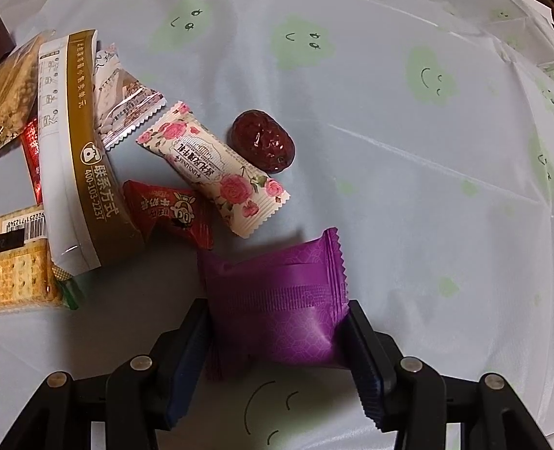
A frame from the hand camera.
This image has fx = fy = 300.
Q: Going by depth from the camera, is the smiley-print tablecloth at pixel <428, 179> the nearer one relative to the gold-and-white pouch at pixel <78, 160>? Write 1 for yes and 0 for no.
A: 0
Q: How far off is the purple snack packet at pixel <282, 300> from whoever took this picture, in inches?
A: 3.7 in.
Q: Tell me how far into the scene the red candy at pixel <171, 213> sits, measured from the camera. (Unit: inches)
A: 4.5 in.
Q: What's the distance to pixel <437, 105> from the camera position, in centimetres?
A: 16.5 cm.
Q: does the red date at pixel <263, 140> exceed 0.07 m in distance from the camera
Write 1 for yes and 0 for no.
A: 1
